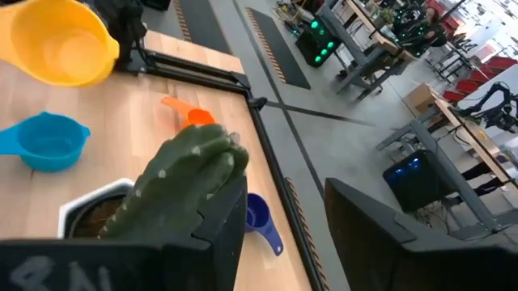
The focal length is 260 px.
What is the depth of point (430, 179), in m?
2.571
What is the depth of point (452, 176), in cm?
250.3
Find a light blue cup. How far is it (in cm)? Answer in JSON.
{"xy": [45, 138], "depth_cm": 42.0}
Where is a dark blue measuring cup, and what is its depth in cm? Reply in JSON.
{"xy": [260, 222], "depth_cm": 54.2}
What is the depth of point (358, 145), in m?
3.067
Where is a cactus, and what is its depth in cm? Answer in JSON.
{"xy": [198, 162], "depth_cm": 16.4}
